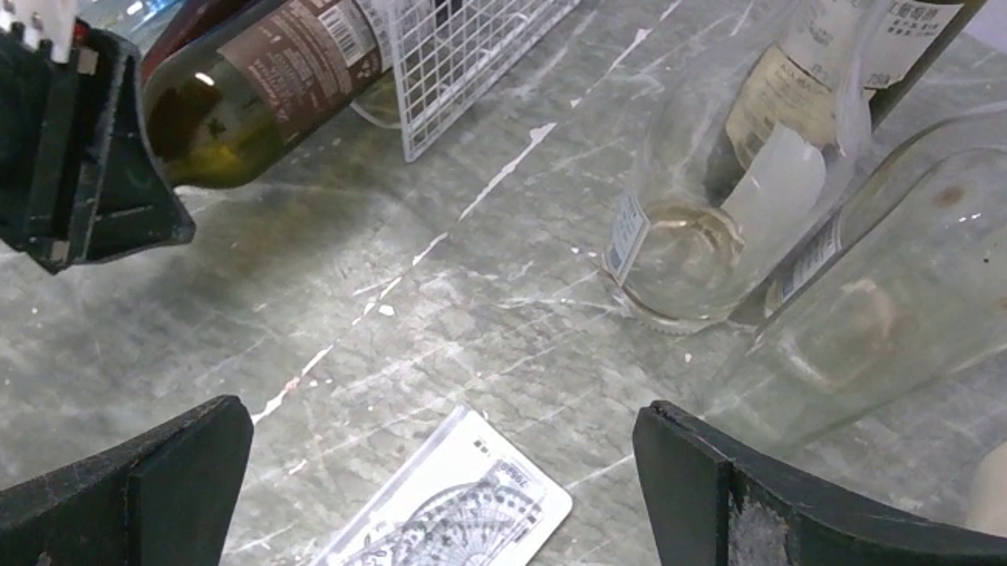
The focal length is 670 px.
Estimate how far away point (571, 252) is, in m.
0.415
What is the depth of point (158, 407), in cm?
37.2
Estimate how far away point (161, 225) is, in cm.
34.1
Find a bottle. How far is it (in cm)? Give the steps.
Location: (967, 271)
Opposite edges: (881, 222), (1003, 349)
Size in the image = √((1003 − 881)² + (349 − 222)²) = 176 px
Actual size ≈ 5.7 cm
Distance from the camera = focal length × actual size ÷ size in the image = 670 × 5.7 ÷ 176 = 21.7 cm
